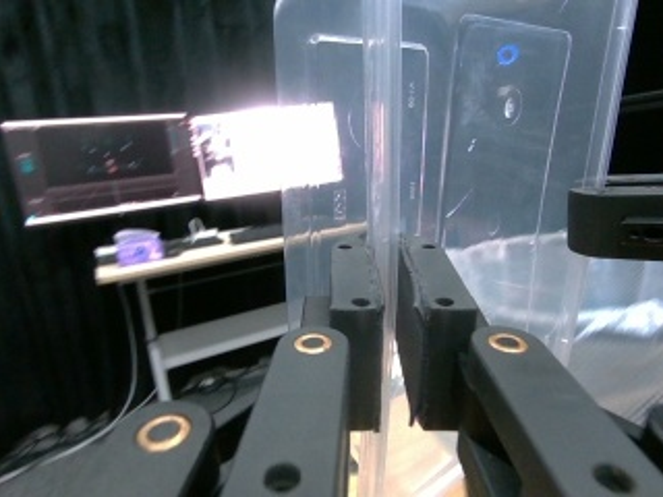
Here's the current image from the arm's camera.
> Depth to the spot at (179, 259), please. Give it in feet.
Around 4.6 feet.
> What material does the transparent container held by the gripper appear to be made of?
Clear plastic.
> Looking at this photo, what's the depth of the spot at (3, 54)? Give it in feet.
Around 5.3 feet.
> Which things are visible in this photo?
The photo shows a black gripper, a transparent container, two screens, a table with items on it, cables and a dark curtain.
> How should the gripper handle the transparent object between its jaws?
Grip its edge gently but securely.
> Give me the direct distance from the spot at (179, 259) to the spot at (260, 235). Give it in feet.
Around 1.0 feet.
